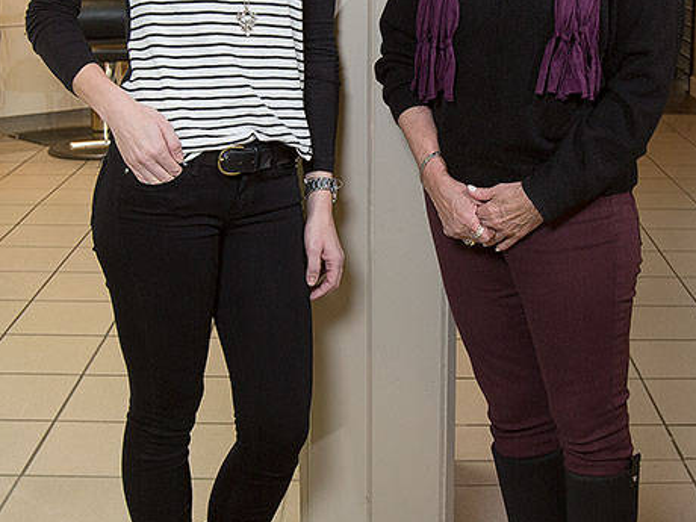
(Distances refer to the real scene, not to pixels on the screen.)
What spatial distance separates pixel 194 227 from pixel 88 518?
4.07 feet

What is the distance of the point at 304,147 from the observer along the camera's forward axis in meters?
2.06

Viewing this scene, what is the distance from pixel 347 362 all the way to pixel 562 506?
463 millimetres

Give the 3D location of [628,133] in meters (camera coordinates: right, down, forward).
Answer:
(0.41, -0.19, 1.90)

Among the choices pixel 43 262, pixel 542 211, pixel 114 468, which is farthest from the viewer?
pixel 43 262

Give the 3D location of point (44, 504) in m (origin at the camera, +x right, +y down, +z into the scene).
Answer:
(-0.68, 0.55, 3.08)

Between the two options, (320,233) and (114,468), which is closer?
(320,233)

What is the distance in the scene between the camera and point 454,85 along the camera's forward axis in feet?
6.60

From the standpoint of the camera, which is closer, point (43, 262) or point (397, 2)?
point (397, 2)

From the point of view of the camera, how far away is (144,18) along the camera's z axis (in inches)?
77.3

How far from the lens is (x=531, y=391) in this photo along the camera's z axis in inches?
85.0

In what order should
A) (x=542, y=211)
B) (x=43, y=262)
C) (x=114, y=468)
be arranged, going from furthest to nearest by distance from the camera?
(x=43, y=262)
(x=114, y=468)
(x=542, y=211)

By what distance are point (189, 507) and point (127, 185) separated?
56 cm

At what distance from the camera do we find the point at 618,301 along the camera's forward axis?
2033mm

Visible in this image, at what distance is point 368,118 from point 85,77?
546 millimetres

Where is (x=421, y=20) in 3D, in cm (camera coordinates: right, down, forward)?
(11, -37, 202)

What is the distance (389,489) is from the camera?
97.0 inches

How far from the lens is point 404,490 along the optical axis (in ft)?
8.08

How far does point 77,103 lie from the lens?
8.07 meters

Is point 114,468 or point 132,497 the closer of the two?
point 132,497

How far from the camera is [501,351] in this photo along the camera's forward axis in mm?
2136

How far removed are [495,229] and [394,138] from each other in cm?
38

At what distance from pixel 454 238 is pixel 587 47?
38 centimetres
